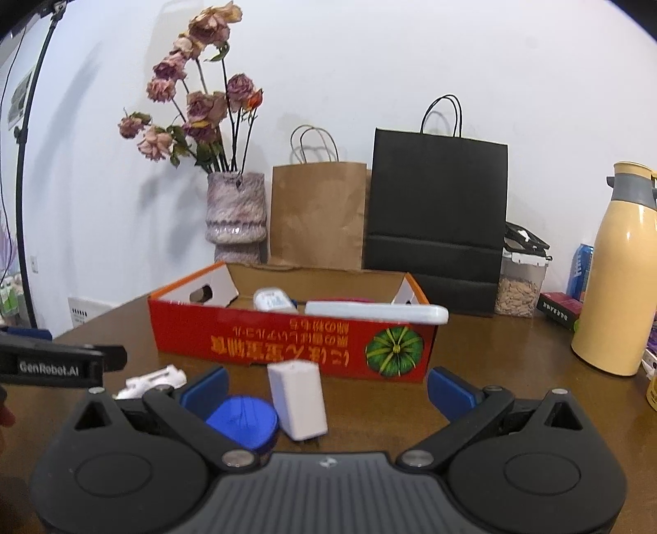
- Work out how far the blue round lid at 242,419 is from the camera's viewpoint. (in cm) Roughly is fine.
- 22 cm
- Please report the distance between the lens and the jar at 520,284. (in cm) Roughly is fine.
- 51 cm
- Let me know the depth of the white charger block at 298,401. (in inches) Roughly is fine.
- 8 in
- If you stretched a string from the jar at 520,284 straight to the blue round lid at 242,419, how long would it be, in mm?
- 533 mm
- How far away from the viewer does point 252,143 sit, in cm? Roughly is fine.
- 64 cm
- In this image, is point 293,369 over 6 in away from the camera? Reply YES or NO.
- YES
